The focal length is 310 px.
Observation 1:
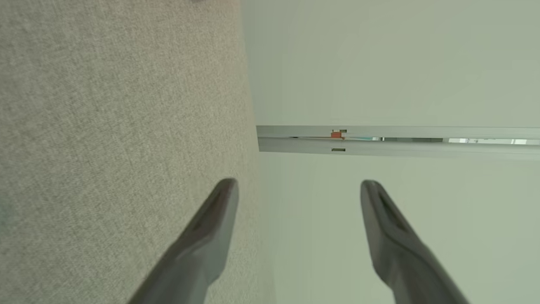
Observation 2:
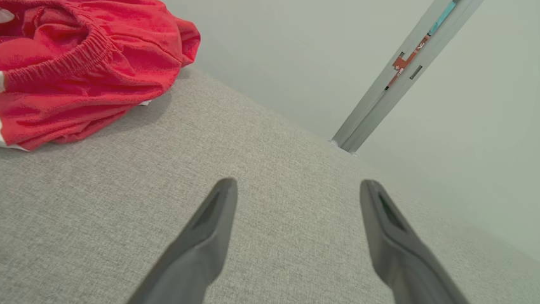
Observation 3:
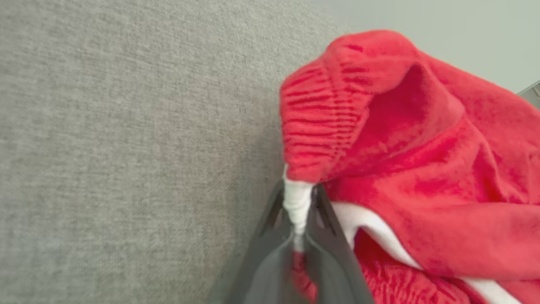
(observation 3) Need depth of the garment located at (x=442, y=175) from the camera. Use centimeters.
about 11.9 centimeters
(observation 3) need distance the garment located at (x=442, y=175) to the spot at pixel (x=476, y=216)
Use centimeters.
about 1.9 centimeters
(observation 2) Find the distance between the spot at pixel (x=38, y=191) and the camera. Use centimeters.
about 20.8 centimeters
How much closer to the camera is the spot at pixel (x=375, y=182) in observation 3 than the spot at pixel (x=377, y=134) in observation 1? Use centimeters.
63.8 centimeters
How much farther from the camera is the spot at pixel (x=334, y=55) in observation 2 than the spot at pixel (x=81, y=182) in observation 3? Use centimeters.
60.6 centimeters
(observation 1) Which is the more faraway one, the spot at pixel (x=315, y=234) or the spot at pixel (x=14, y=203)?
the spot at pixel (x=315, y=234)
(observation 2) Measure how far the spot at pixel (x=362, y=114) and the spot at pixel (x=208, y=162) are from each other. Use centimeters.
about 54.8 centimeters
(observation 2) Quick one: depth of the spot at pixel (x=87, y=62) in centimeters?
about 22.9 centimeters
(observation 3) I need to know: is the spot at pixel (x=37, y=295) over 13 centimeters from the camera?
no
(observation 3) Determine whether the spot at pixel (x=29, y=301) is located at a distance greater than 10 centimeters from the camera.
no
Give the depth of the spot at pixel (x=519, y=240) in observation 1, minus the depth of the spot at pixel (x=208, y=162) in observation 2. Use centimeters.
48.9 centimeters
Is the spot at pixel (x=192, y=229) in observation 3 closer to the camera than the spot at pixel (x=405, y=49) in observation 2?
yes
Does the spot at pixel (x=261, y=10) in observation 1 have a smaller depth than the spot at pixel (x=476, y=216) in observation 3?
no
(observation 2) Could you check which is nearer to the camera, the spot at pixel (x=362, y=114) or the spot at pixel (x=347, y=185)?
the spot at pixel (x=347, y=185)
